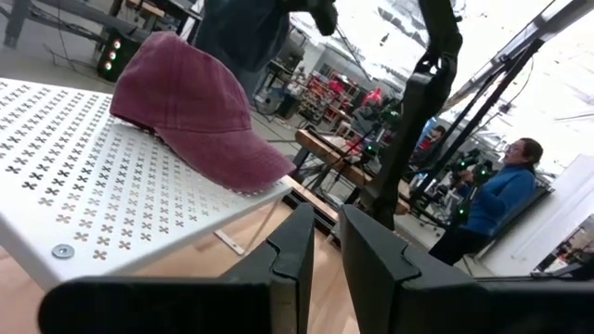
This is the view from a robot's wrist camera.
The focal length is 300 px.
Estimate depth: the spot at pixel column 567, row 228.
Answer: 3552 millimeters.
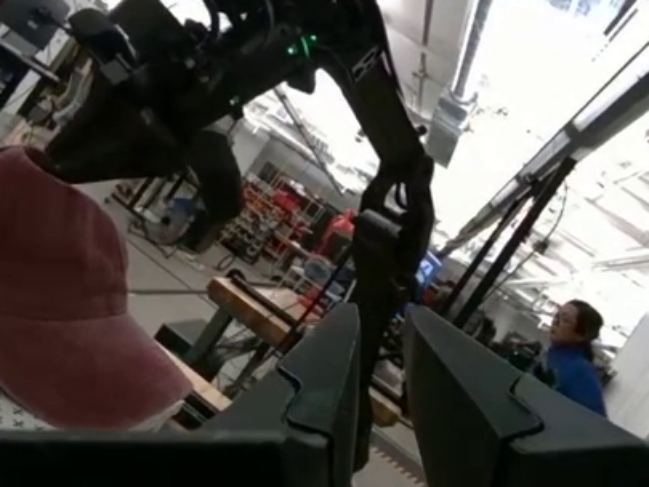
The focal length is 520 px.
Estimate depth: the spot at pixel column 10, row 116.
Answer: 4125 millimeters.
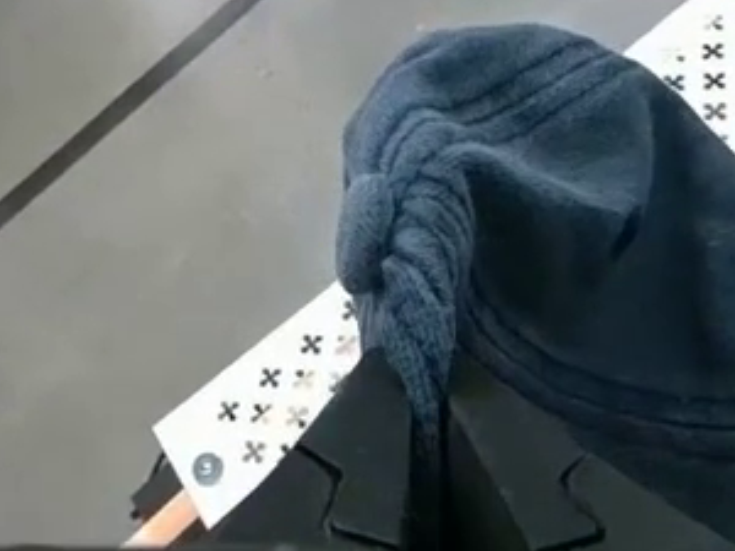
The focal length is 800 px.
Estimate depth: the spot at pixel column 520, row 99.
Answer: 149 millimeters.
